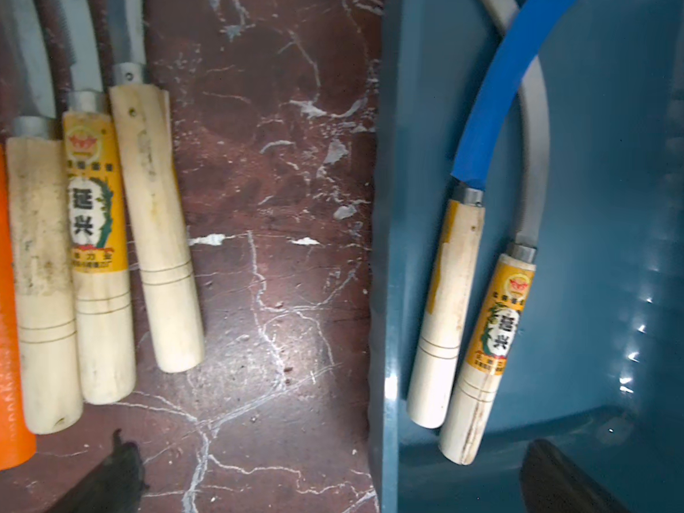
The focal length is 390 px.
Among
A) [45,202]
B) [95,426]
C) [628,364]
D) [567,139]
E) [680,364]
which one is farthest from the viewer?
[628,364]

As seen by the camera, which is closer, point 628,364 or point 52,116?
point 52,116

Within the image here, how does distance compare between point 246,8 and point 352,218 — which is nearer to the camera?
point 246,8

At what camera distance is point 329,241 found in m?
0.222

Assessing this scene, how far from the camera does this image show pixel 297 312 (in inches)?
8.93

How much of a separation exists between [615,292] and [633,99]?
124 millimetres

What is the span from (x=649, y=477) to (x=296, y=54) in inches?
13.65

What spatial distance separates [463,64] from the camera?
21.4cm

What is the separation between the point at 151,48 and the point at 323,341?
0.560 feet

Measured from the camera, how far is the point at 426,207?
227mm

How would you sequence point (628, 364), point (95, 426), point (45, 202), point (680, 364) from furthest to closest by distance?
point (628, 364), point (680, 364), point (95, 426), point (45, 202)

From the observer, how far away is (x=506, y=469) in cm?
28.3

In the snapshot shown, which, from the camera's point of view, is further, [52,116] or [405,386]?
[405,386]

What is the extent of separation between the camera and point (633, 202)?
27.0 centimetres

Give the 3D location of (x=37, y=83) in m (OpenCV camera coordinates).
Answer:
(-0.132, -0.070, 0.162)

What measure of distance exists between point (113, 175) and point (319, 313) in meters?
0.126

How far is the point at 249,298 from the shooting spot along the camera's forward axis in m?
0.217

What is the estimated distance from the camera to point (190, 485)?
0.769 ft

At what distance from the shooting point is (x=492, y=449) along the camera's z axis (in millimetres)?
286

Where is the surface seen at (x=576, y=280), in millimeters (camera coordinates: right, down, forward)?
(161, 15, 272)

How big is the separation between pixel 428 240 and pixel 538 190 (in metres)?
0.070

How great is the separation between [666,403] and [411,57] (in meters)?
0.297

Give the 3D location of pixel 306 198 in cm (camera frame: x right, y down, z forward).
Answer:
(-2.0, -3.0, 21.3)
